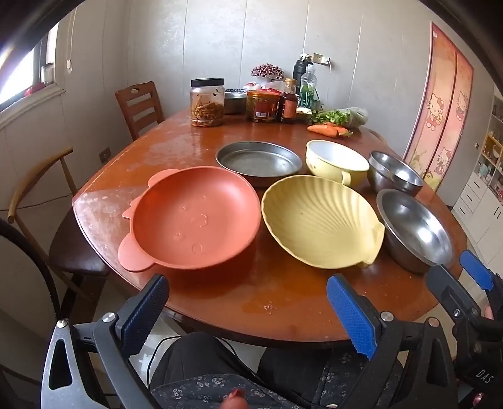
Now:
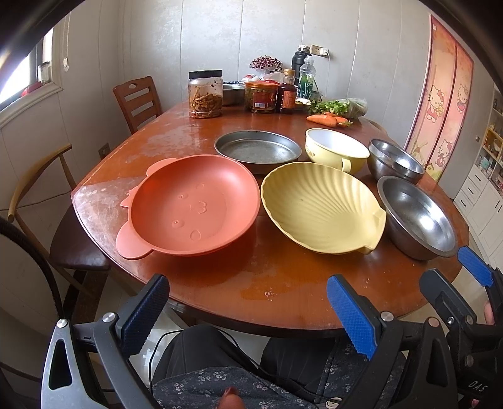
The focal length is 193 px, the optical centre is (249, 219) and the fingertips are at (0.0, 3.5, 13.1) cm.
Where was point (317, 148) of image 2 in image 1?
[317, 161]
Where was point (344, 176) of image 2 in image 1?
[344, 190]
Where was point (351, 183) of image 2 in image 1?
[351, 197]
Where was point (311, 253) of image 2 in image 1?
[310, 268]
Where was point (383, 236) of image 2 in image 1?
[381, 250]
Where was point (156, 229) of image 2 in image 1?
[158, 241]
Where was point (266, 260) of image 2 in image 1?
[266, 274]
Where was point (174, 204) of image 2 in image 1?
[176, 216]
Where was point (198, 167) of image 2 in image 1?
[200, 179]
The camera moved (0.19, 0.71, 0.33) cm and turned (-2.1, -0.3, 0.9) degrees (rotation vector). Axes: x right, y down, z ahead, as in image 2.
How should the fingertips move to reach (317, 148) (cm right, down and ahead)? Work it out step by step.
Match in image 1: (317, 161)
Lens distortion: small
Without the rotation = (317, 161) rotated by (2.1, 0.3, -0.9) degrees = (318, 152)
Shift in y = 152 - 148 = 4 px, too small to triangulate
Depth by eye ≈ 26.1 cm
Right of the camera ≈ 10.1 cm
Down from the camera ≈ -10.6 cm
From the fingertips = (right, down, depth) - fingertips = (10.1, -10.6, 26.1) - (0.0, 3.5, 13.1) = (10.1, -14.1, 13.0) cm
Would the fingertips close on that exact spot? no
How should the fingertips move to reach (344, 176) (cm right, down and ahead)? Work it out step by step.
Match in image 1: (344, 190)
Lens distortion: too large to triangulate
Depth by eye ≈ 23.8 cm
Right of the camera ≈ 13.0 cm
Down from the camera ≈ -5.9 cm
From the fingertips = (right, down, depth) - fingertips = (13.0, -5.9, 23.8) - (0.0, 3.5, 13.1) = (13.0, -9.4, 10.7) cm
Would the fingertips close on that exact spot? no
